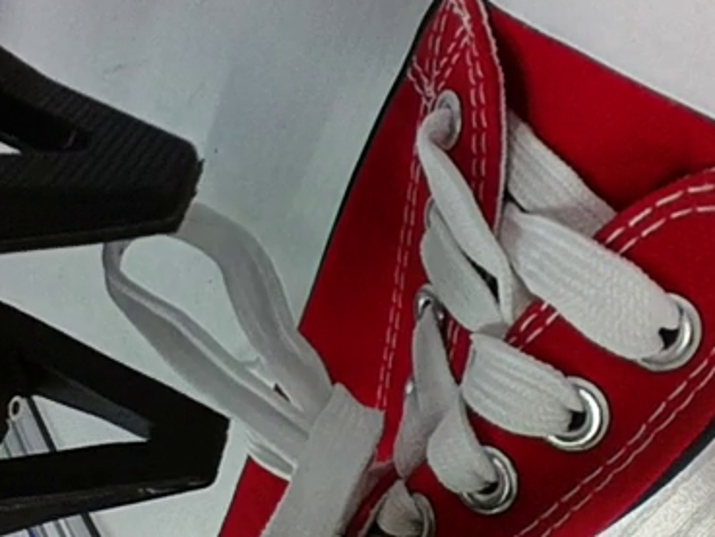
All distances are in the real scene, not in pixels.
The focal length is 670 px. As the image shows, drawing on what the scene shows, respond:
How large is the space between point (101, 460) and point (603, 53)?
11.4 centimetres

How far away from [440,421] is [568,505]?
24 millimetres

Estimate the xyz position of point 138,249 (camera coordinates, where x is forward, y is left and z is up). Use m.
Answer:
(0.250, 0.085, 0.007)

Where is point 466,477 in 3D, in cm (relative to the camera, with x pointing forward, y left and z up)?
(8.9, -1.5, -2.9)

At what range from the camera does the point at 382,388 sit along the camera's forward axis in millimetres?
128

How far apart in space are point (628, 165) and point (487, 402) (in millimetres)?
36

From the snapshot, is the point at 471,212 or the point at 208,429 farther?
the point at 208,429

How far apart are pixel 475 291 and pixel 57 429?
0.311 meters

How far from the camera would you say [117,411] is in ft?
0.443

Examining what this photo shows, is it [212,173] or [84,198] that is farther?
[212,173]

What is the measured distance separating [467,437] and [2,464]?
94mm

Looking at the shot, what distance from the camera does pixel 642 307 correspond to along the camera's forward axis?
0.073 meters

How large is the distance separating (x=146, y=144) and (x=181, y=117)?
140 millimetres

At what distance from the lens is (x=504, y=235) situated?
9.6 centimetres

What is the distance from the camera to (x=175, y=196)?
0.285ft

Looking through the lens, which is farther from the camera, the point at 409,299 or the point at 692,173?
the point at 409,299

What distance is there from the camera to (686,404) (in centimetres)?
7.8

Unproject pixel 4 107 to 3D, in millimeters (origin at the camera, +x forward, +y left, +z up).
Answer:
(99, 59, 27)

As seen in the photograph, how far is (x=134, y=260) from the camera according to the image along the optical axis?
9.91 inches

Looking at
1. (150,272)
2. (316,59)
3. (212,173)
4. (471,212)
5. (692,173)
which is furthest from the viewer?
(150,272)

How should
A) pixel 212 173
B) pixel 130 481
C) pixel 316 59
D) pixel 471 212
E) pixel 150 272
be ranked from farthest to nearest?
pixel 150 272, pixel 212 173, pixel 316 59, pixel 130 481, pixel 471 212

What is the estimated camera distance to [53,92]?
99 mm

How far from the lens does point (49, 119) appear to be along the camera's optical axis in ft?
0.315
